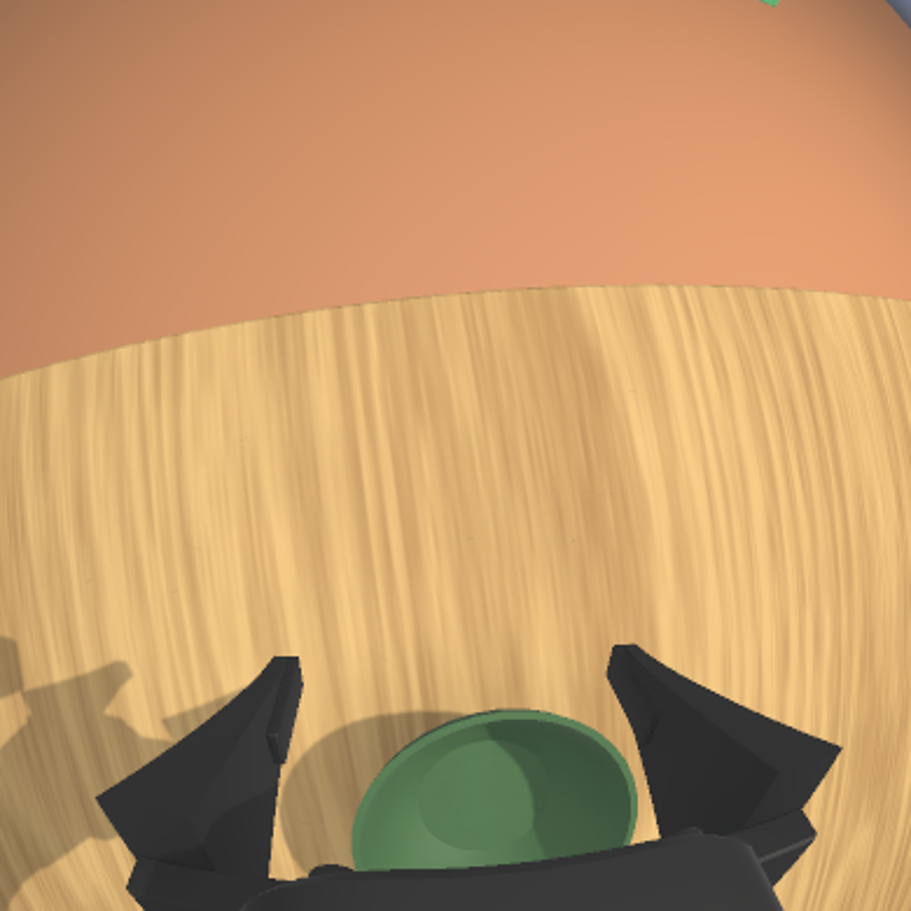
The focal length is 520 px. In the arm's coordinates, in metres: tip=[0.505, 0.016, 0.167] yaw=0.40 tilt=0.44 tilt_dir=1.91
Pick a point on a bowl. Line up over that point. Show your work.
Bowl: at (496, 795)
Spot straight below the gripper: (424, 601)
Gap right in the picture ≈ 0.029 m
Gap up in the picture ≈ -0.087 m
Picture right, in the arm's axes = (cos(yaw), sin(yaw)) = (cos(0.40), sin(0.40)) = (0.921, 0.389)
Picture up, in the arm's axes = (-sin(yaw), cos(yaw)) = (-0.389, 0.921)
Move = gap right · picture right + gap up · picture up = 0.029 · (0.921, 0.389) + (-0.087) · (-0.389, 0.921) = (0.061, -0.069) m
Target = tip + move = (0.505, 0.016) + (0.061, -0.069) = (0.566, -0.053) m
Length of the move = √(0.061² + (-0.069)²) = 0.092 m
Lined up already (within 0.02 m)? 0.092 ≥ 0.02, so no
